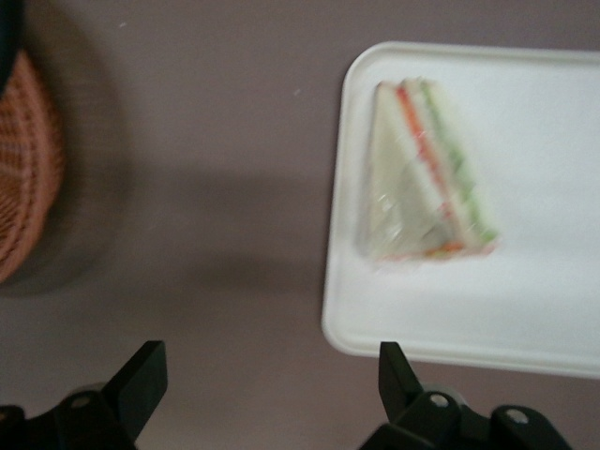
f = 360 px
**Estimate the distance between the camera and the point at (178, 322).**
35.8cm

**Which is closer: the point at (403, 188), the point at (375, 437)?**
the point at (375, 437)

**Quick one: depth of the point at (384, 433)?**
8.5cm

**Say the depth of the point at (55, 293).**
35.9cm

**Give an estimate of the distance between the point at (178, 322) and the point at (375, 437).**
31.1cm

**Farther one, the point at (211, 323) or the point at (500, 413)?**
the point at (211, 323)

